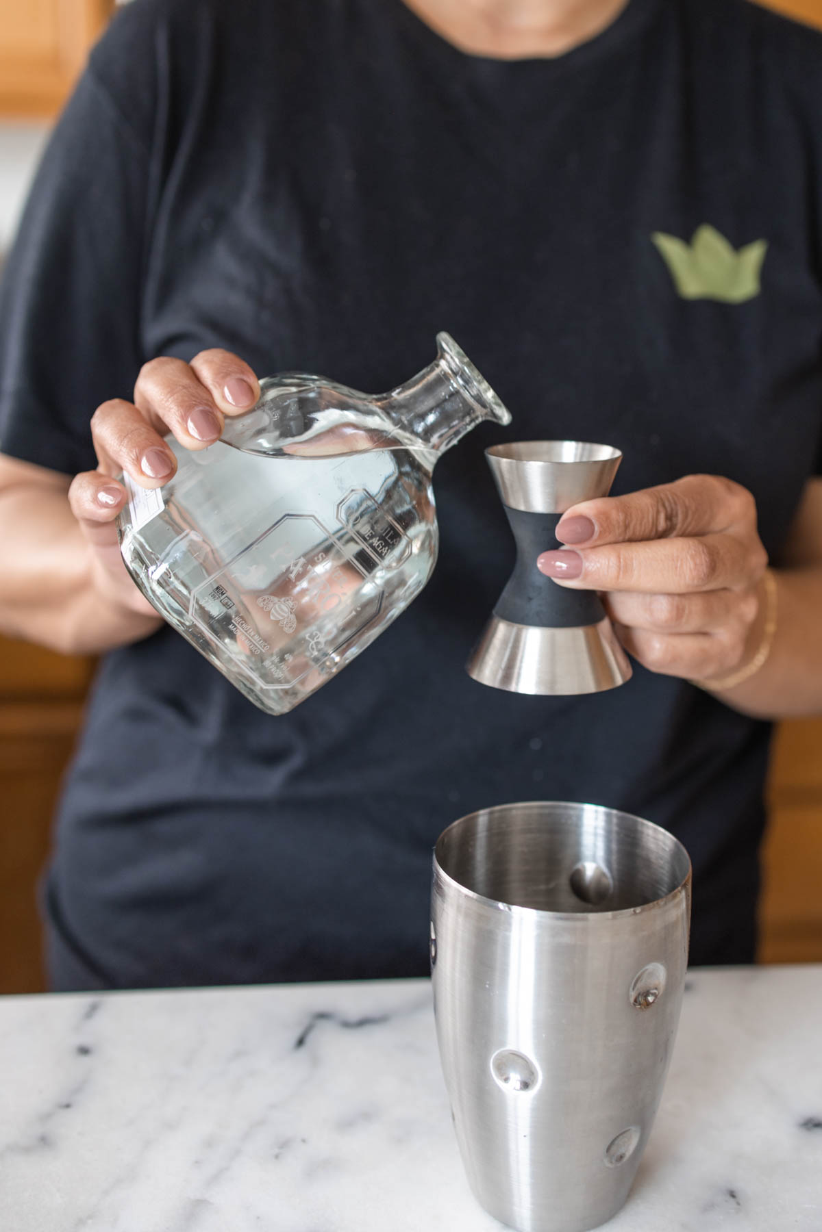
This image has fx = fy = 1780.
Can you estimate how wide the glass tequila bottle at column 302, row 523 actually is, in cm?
9.3 centimetres.
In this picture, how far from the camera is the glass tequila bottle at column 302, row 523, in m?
0.658 metres.
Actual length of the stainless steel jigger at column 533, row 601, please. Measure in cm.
9.1 centimetres.
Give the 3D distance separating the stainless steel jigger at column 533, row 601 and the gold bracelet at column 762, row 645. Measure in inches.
8.1 inches.
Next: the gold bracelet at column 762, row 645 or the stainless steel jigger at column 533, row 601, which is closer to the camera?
The stainless steel jigger.
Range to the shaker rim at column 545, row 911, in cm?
59.4 centimetres.
